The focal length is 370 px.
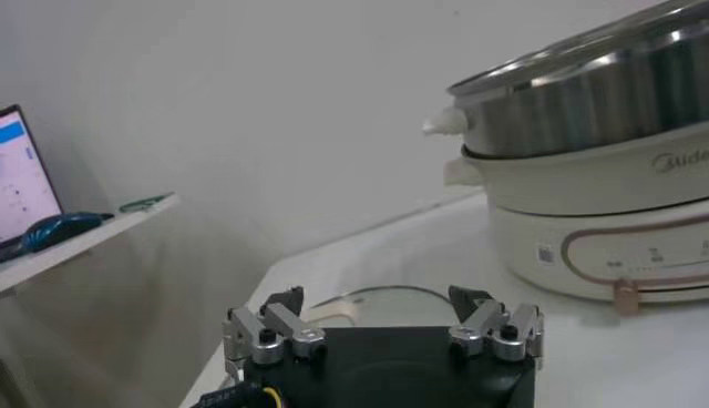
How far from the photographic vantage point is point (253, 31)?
67.6 centimetres

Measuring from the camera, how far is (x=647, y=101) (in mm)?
242

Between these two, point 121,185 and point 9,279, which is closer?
point 9,279

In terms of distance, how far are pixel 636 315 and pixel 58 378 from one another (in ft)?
4.286

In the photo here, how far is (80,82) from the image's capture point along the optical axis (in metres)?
0.740

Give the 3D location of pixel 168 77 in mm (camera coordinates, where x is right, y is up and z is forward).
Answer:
(-367, 262, 718)

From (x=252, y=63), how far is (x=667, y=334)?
0.707 m

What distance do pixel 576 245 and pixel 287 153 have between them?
557 mm

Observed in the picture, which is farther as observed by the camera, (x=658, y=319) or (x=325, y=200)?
(x=325, y=200)

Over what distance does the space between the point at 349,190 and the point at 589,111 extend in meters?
0.519

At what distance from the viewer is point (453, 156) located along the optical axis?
703 mm

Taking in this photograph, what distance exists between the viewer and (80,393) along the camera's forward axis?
39.25 inches

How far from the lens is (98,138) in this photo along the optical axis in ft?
2.531

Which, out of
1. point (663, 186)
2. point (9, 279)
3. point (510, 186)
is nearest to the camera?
point (663, 186)

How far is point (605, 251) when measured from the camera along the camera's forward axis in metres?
0.291

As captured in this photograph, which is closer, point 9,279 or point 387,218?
point 9,279

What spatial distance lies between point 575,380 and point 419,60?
560 mm

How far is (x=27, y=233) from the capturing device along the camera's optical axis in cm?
52.2

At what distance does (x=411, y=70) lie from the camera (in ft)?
2.183

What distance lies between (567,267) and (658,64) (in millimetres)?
167

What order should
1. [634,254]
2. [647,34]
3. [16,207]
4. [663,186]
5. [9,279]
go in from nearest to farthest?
[647,34] < [663,186] < [634,254] < [9,279] < [16,207]

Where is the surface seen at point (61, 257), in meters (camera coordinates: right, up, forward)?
(-0.357, -0.058, 0.441)

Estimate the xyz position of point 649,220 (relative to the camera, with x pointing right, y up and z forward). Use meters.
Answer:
(0.217, -0.007, 0.267)
